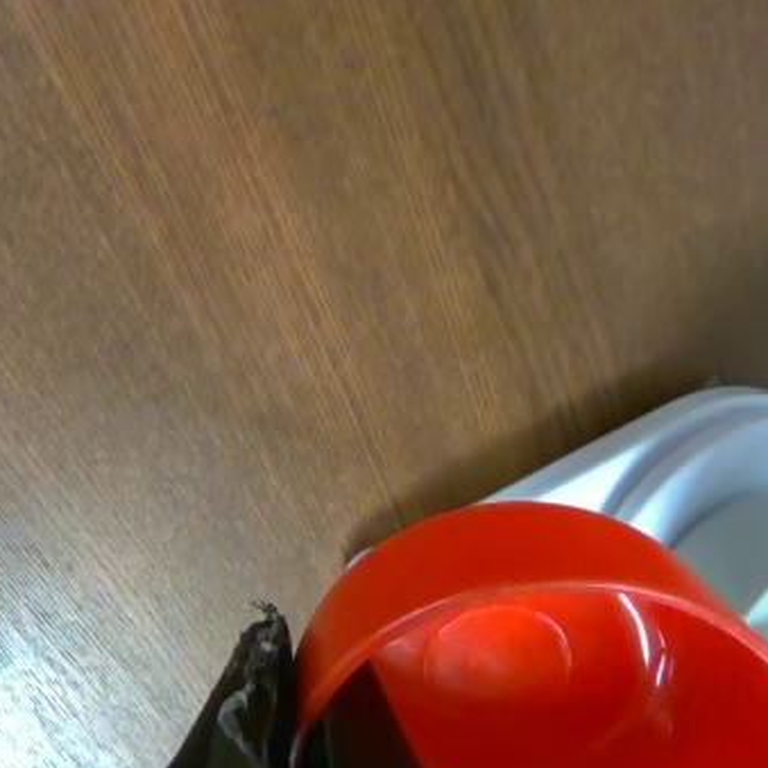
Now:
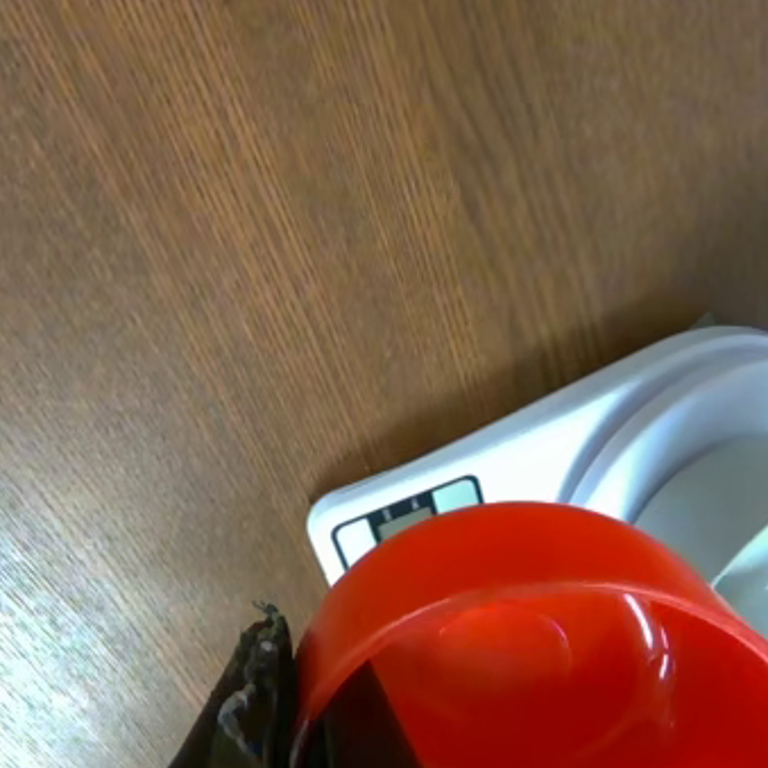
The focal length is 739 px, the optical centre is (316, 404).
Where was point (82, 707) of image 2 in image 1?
[127, 766]
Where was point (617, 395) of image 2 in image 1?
[634, 452]
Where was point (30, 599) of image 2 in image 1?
[82, 658]
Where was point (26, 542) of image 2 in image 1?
[80, 602]
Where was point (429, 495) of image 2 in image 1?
hidden
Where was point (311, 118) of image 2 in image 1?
[347, 209]
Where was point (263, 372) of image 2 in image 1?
[303, 438]
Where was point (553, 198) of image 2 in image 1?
[566, 273]
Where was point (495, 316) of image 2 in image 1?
[515, 382]
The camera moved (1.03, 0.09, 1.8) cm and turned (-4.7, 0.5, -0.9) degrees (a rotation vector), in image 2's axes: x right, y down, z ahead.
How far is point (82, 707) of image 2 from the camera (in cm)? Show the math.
In image 1: (127, 766)
Lens distortion: small
With the camera's turn undone = (127, 766) rotated by (4.7, -0.5, 0.9) degrees = (122, 691)
Shift in x = 122 − 82 = 40 px
Pixels from centre = 122 − 316 = -194 px
Depth = (focal length × move right − pixels from centre × move ahead) ÷ shift = (739 × 1.03 − (-194) × 1.8) ÷ 40 = (761.17 − (-349.2)) ÷ 40 = 1110.37 ÷ 40 = 27.8 cm
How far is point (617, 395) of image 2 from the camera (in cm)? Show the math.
In image 1: (634, 452)
Lens distortion: small
With the camera's turn undone = (634, 452) rotated by (4.7, -0.5, 0.9) degrees = (625, 396)
Shift in x = 625 − 617 = 8 px, too small to triangulate
Depth by eye ≈ 26.4 cm
